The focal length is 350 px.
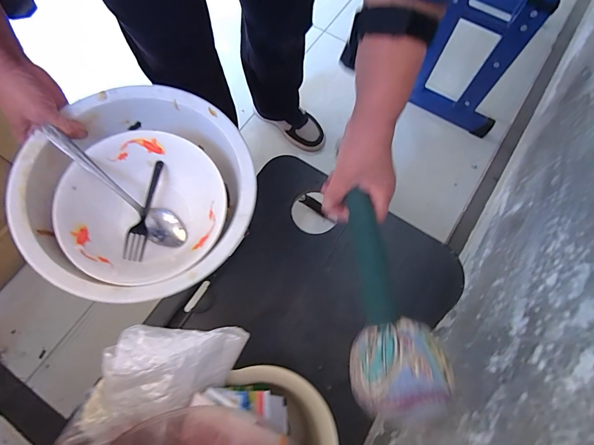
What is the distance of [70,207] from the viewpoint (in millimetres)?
342

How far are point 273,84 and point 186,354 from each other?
636mm

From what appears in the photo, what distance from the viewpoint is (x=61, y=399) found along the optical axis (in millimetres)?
706

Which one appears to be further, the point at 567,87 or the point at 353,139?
the point at 567,87

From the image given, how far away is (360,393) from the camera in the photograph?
269 millimetres

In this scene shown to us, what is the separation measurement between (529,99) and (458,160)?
0.240 meters

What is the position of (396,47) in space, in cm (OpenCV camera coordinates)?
(8.2, -14.5, 29.3)

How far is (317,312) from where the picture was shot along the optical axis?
0.552 metres

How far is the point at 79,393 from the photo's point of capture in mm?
704

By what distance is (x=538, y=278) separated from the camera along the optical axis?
421 mm

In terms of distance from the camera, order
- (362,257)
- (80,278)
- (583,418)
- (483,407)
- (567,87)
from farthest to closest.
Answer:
(567,87) > (362,257) > (483,407) > (80,278) > (583,418)

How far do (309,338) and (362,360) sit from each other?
283 millimetres

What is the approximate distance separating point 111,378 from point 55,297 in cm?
55.5

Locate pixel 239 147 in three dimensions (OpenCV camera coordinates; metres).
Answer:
(-0.062, -0.080, 0.375)

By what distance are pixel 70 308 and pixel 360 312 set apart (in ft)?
2.080

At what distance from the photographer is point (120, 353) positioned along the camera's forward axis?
0.330 m

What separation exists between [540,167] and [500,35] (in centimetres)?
29.4

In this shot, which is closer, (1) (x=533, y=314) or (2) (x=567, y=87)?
(1) (x=533, y=314)

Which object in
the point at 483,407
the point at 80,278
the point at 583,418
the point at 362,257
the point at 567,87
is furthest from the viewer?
the point at 567,87

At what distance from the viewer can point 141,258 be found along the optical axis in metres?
0.361

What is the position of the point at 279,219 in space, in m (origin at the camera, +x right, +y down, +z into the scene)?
(-0.029, -0.004, 0.583)

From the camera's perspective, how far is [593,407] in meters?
0.256

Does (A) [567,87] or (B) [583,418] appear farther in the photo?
(A) [567,87]
